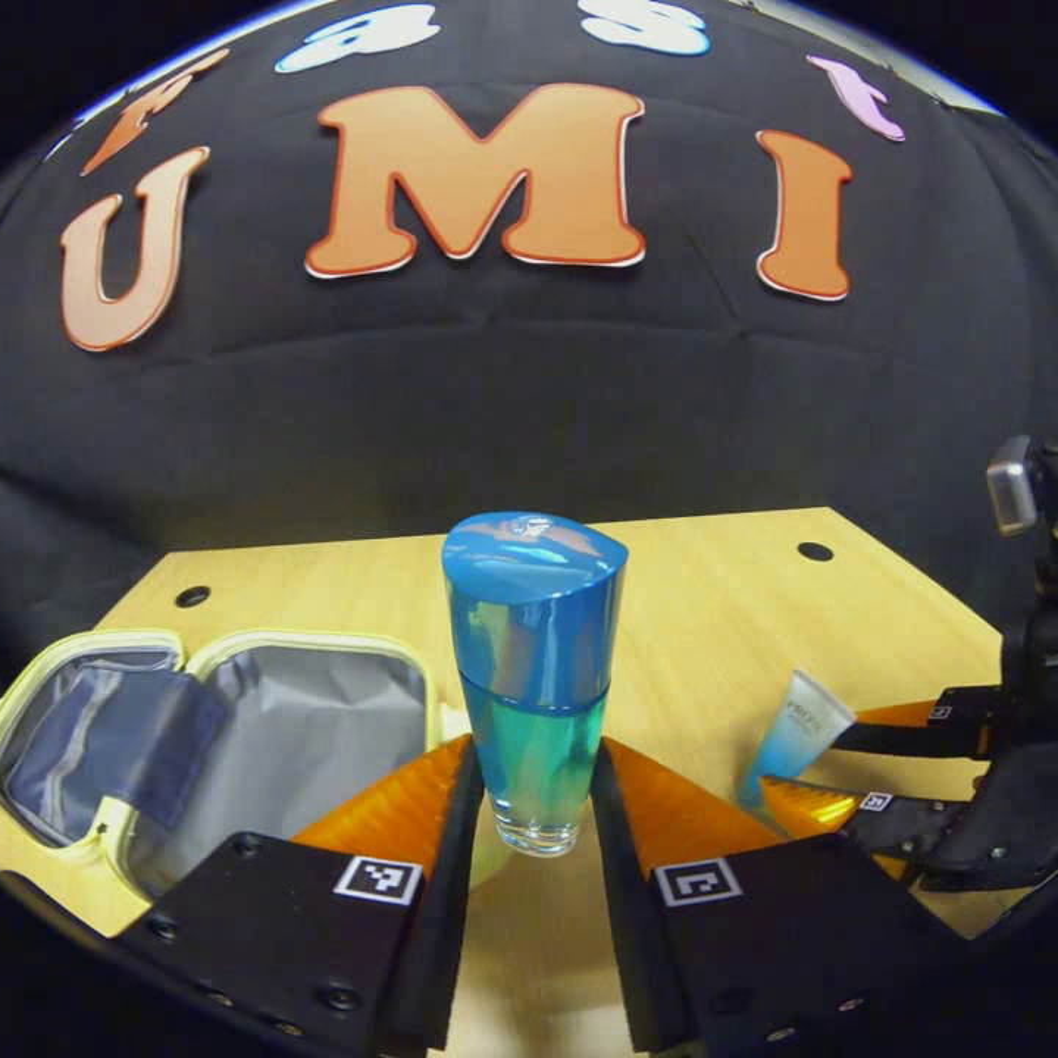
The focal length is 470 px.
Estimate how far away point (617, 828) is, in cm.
9.0
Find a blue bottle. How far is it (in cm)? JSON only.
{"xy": [531, 567], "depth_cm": 9.2}
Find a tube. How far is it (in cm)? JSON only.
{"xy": [811, 722], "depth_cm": 22.0}
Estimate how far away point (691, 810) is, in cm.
9.3
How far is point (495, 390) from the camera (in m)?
0.566
